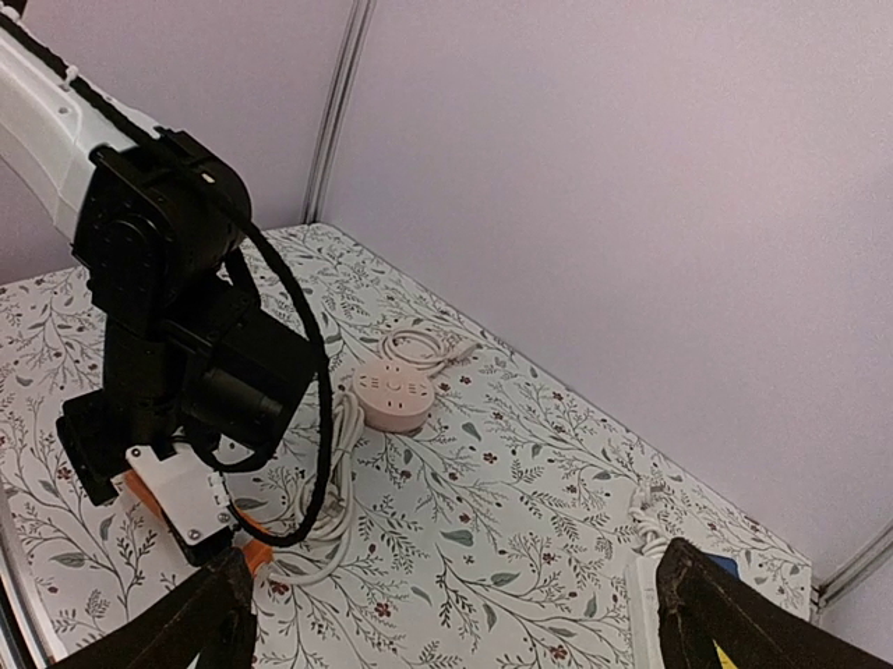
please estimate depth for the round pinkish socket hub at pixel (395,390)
The round pinkish socket hub at pixel (395,390) sits about 55 centimeters away.
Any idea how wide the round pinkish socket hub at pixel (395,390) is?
About 9 centimeters across.
